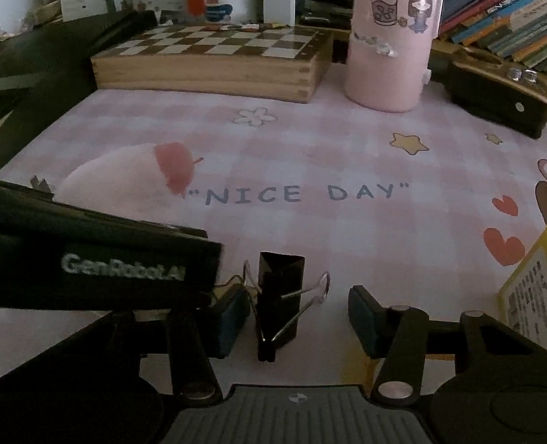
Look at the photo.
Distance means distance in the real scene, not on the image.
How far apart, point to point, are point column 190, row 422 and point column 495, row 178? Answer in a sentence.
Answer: The straight-line distance between point column 190, row 422 and point column 495, row 178 is 282 mm.
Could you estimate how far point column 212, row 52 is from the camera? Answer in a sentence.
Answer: Point column 212, row 52 is at a depth of 312 mm.
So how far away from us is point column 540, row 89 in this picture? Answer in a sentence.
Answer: Judging by eye, point column 540, row 89 is 271 mm from the camera.
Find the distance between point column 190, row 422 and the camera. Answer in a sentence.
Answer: Seen from the camera, point column 190, row 422 lies at a depth of 49 mm.
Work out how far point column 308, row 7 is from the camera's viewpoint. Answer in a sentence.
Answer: The distance from the camera to point column 308, row 7 is 406 mm.
